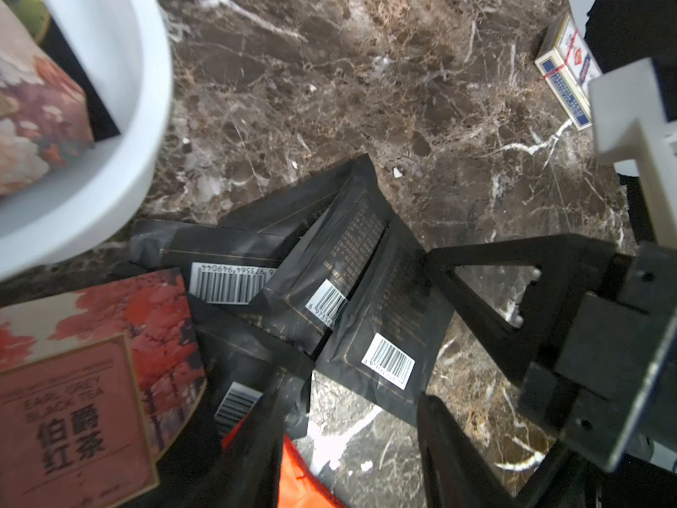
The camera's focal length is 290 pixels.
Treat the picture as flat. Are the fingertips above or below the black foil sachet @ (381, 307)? Below.
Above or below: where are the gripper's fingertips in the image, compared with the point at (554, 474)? Above.
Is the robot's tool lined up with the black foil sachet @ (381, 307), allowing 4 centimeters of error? Yep.
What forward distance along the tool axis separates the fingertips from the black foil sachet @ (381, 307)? 6.8 centimeters.
